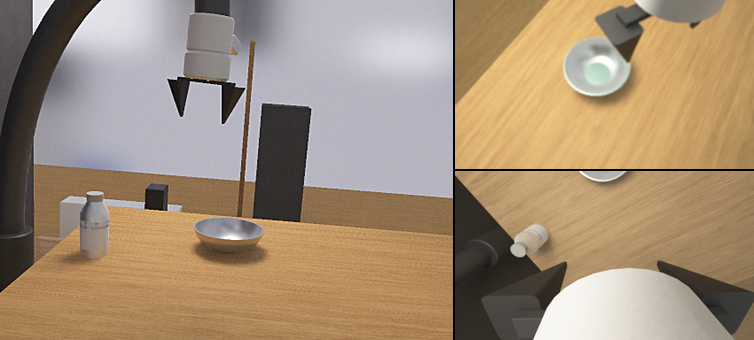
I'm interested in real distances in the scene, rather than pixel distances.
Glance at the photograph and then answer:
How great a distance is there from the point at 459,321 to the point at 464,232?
282 mm

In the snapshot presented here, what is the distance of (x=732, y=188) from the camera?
1.148 feet

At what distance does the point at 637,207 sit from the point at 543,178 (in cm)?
23.5

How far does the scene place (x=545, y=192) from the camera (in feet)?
1.165

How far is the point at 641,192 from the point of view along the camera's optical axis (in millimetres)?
355

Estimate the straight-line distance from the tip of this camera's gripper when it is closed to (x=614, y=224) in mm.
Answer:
272

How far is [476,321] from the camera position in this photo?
40.8 cm

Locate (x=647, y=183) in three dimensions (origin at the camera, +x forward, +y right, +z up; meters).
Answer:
(0.345, 0.102, 0.170)

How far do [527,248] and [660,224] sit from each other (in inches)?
12.99

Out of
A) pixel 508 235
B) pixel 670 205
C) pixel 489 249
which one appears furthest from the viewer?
pixel 508 235

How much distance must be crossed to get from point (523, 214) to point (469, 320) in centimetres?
32.3

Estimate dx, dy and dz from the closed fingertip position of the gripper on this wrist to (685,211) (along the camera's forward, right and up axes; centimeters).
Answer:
(23.9, 20.0, 11.9)

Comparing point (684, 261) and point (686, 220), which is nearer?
point (686, 220)

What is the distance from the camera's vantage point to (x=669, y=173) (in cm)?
33.5

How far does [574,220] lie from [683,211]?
0.920 feet

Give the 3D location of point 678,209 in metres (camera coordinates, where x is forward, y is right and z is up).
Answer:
(0.373, 0.190, 0.116)

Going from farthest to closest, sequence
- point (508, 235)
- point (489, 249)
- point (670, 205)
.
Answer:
1. point (508, 235)
2. point (489, 249)
3. point (670, 205)

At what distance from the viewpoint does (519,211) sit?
0.377 meters

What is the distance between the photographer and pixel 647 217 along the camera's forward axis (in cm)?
38.2

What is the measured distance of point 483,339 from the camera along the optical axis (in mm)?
404

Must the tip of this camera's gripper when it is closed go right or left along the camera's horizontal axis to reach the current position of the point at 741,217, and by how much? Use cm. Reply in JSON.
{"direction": "right", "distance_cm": 34.8}

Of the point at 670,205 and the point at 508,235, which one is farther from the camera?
the point at 508,235

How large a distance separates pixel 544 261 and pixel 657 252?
1.112 ft

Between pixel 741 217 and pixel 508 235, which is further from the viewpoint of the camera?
pixel 508 235

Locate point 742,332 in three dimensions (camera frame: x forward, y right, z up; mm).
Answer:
(1921, 1804, -1005)

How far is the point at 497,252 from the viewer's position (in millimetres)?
415
